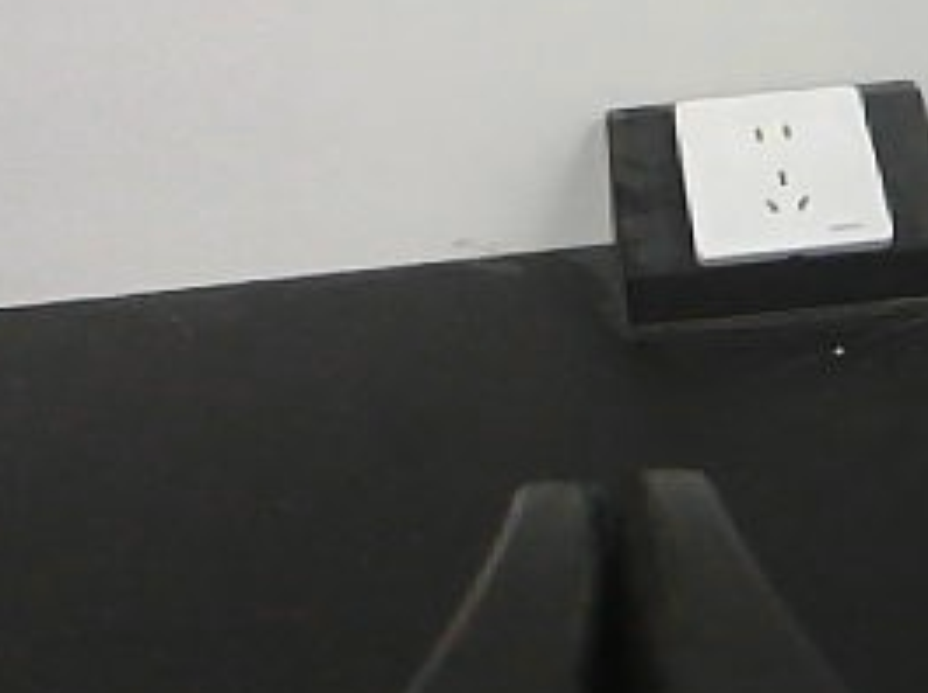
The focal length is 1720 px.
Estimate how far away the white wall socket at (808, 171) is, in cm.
75.8
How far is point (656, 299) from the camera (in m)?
0.736
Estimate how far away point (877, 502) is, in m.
0.603
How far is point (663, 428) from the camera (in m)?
0.662
